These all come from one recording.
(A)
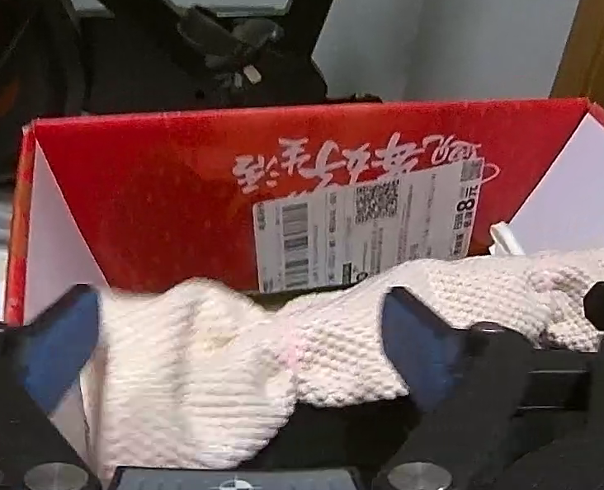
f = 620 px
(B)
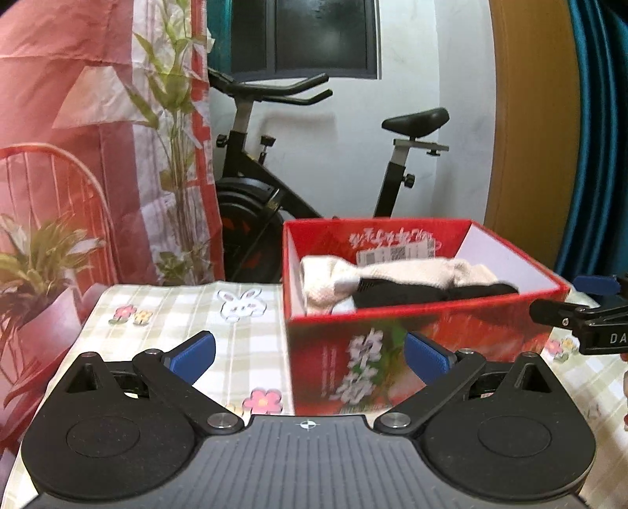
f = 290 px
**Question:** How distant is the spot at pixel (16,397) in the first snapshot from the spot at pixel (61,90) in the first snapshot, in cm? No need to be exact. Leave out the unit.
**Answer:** 96

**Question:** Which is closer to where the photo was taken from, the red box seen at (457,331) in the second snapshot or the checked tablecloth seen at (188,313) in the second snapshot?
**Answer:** red box

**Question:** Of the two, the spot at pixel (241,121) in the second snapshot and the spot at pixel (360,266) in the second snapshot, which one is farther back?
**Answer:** spot at pixel (241,121) in the second snapshot

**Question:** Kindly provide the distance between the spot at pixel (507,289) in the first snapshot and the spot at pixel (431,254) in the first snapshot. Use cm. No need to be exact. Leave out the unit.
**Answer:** 12

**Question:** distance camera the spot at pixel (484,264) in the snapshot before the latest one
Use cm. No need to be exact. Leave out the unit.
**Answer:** 26

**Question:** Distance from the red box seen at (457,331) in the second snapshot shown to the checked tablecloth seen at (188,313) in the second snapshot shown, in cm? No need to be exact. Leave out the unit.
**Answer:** 37

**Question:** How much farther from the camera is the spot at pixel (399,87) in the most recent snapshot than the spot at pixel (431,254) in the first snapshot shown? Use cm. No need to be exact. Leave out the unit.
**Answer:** 72

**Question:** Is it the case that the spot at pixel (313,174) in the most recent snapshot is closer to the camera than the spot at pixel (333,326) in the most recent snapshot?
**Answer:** no

